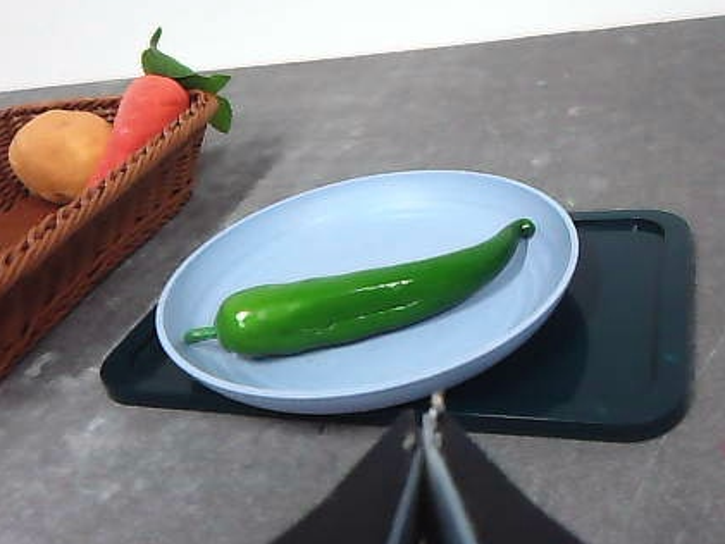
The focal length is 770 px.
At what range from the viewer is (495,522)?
90 millimetres

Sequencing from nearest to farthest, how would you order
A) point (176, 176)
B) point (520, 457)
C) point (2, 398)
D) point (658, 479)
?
1. point (658, 479)
2. point (520, 457)
3. point (2, 398)
4. point (176, 176)

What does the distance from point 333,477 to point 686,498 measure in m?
0.128

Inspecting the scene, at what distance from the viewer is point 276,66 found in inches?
31.91

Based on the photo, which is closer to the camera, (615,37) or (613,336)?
(613,336)

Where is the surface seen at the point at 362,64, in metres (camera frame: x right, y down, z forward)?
(0.000, -0.201, 0.757)

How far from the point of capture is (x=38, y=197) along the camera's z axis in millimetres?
581

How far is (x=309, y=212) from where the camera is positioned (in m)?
0.449

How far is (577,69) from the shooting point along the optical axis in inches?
24.53

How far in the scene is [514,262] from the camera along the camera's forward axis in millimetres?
377

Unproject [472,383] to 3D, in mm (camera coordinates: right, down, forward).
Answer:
(45, 46, 317)

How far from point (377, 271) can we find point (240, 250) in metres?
0.104

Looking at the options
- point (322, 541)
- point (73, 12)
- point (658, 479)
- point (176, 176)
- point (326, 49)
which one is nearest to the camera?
point (322, 541)

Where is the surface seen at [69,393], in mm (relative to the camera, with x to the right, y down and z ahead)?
(-139, 58, 384)

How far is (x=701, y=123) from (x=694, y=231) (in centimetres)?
13.9

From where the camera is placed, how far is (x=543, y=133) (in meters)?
0.531

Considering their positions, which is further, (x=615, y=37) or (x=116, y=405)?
(x=615, y=37)

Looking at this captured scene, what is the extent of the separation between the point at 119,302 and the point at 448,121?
0.278 metres

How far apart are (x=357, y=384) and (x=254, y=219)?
0.144 m

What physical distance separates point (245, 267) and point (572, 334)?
0.586ft

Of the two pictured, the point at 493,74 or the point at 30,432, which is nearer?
the point at 30,432

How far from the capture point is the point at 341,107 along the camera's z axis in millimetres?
660

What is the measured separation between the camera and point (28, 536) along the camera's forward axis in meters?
0.307
